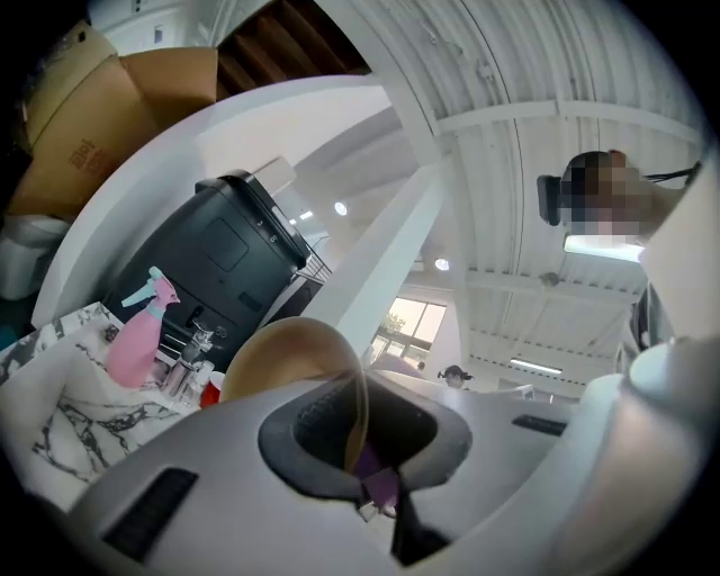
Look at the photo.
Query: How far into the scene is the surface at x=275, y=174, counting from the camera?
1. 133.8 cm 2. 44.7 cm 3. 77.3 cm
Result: 1
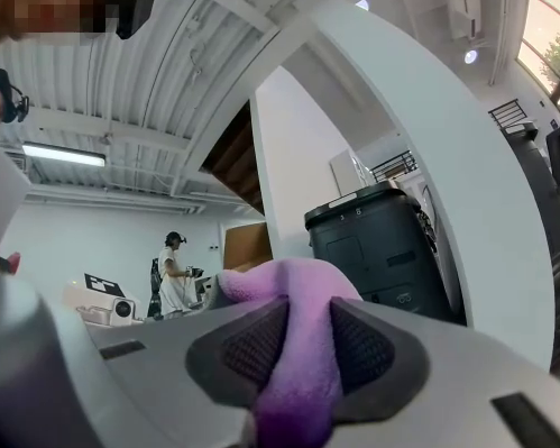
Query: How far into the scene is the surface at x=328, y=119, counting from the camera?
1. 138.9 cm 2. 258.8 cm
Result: 2
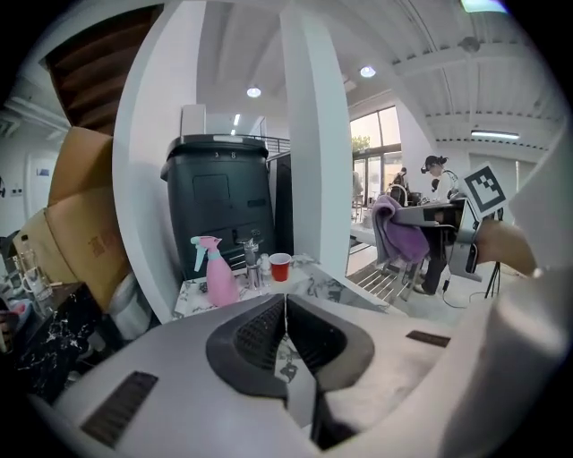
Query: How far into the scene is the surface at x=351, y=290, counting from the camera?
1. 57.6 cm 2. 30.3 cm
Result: 2
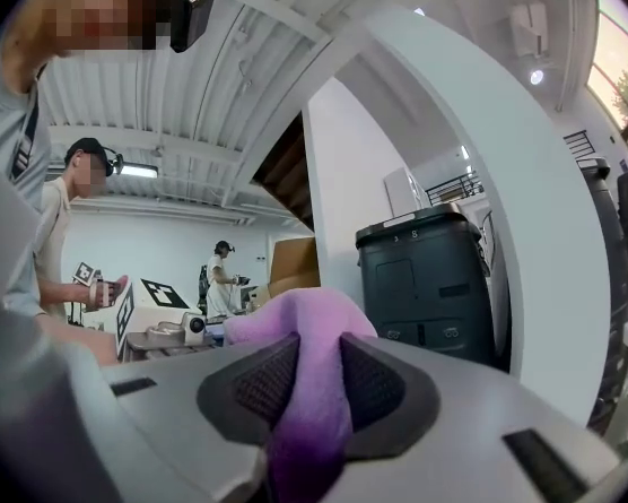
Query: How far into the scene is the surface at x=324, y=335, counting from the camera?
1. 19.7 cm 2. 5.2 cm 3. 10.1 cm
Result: 3
